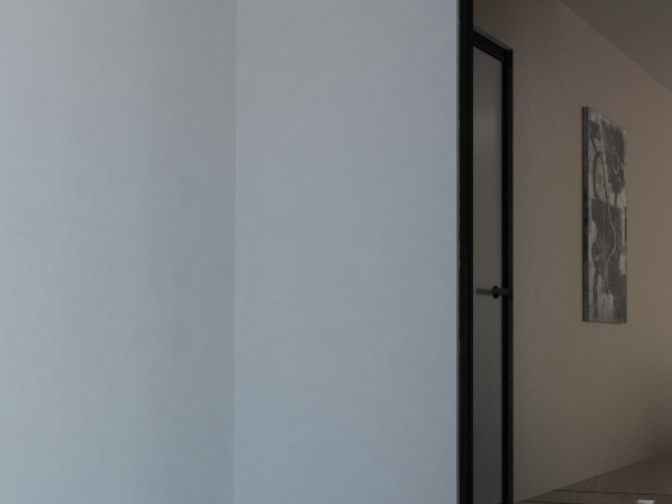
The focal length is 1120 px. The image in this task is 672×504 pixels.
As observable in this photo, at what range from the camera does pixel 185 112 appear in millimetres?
3488

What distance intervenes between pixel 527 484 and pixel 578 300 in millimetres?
1184

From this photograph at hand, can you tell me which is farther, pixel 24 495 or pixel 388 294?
pixel 388 294

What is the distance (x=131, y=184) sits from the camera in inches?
125

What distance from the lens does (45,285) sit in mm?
2788

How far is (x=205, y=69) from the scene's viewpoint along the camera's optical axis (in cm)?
362

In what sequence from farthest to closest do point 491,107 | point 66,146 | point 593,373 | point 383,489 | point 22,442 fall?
point 593,373
point 491,107
point 383,489
point 66,146
point 22,442

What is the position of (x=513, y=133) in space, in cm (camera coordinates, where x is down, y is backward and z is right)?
(-55, -519, 82)

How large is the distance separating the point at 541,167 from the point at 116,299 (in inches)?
116

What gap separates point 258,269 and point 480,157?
1587 millimetres

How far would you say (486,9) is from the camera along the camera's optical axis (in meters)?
4.96

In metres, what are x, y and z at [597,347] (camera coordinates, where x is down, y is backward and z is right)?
(0.54, -6.22, 1.47)

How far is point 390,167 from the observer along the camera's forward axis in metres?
3.60

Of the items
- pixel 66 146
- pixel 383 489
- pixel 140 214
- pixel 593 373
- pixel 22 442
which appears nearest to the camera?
pixel 22 442

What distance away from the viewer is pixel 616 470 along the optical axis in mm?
6398

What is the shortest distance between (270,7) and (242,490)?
5.29 ft

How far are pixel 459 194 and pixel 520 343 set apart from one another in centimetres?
182

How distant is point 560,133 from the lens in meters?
5.77

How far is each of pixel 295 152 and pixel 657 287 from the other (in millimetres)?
4359

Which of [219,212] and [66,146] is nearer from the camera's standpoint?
[66,146]

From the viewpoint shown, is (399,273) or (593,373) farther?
(593,373)

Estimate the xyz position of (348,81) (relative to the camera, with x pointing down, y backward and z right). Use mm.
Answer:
(-553, -3681, 44)

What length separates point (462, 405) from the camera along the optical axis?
137 inches
